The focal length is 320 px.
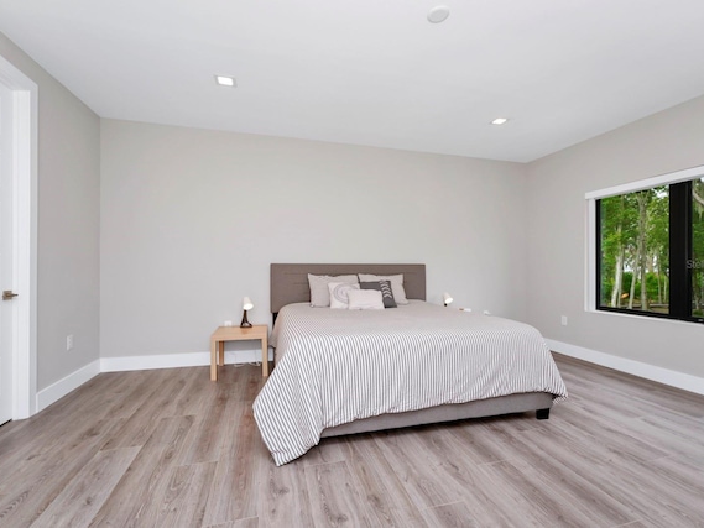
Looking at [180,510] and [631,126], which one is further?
[631,126]

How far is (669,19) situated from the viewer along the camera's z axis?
198 cm

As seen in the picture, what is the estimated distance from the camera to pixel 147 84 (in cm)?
253

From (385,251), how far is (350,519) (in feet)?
9.88

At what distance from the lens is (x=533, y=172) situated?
4.58m

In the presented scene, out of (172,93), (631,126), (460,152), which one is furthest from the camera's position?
(460,152)

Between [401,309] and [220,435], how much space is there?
187 cm

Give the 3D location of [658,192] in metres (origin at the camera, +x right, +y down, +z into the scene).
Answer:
(3.08, -0.72, 3.34)

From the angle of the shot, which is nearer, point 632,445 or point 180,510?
point 180,510

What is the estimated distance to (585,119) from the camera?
330 cm

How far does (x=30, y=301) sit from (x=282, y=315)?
1842 mm

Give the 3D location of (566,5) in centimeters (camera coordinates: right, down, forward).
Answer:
(121, -146, 185)

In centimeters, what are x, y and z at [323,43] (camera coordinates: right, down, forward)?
(-19, -147, 211)

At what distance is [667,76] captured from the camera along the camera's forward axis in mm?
2571

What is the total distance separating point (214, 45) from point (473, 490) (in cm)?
304

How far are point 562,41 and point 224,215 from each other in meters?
3.23

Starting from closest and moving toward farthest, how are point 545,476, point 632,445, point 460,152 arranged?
point 545,476 → point 632,445 → point 460,152

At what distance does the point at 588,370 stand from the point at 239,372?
145 inches

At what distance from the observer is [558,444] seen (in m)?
2.01

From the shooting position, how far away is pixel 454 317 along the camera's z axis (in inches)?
103

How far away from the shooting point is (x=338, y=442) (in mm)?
1975

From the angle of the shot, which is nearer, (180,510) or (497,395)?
(180,510)

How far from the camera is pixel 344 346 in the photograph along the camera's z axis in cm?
191
